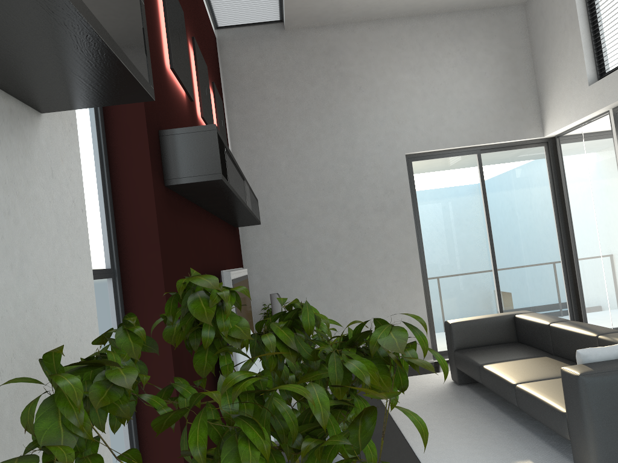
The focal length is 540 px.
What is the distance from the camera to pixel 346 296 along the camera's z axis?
22.4 feet

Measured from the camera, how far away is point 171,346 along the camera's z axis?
100 inches

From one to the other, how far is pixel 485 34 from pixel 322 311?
424 cm

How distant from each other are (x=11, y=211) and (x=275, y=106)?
19.4ft

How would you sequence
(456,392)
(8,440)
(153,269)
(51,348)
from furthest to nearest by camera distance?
(456,392)
(153,269)
(51,348)
(8,440)

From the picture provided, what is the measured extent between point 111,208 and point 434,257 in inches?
203

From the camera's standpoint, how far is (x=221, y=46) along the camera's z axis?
6.95 metres

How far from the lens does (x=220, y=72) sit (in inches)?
273

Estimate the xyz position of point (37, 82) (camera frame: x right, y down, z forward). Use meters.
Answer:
(-0.62, -0.34, 1.22)

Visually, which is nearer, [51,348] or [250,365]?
[250,365]

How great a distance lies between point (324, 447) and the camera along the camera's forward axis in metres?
0.60

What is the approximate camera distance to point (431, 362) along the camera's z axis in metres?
6.78

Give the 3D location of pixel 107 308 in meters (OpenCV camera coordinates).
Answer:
(-0.89, 0.34, 2.36)

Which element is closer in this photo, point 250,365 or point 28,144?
point 250,365

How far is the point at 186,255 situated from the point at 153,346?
2200mm

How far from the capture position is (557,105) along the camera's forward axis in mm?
6580

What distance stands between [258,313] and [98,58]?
582 cm

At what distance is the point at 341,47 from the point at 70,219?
19.8ft

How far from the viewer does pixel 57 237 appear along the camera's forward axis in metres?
1.44

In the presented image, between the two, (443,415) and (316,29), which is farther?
(316,29)

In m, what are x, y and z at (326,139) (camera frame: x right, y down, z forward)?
(0.23, -1.19, 6.93)

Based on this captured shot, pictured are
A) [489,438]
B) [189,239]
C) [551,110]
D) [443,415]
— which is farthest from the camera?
[551,110]

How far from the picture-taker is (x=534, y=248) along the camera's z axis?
7064 mm
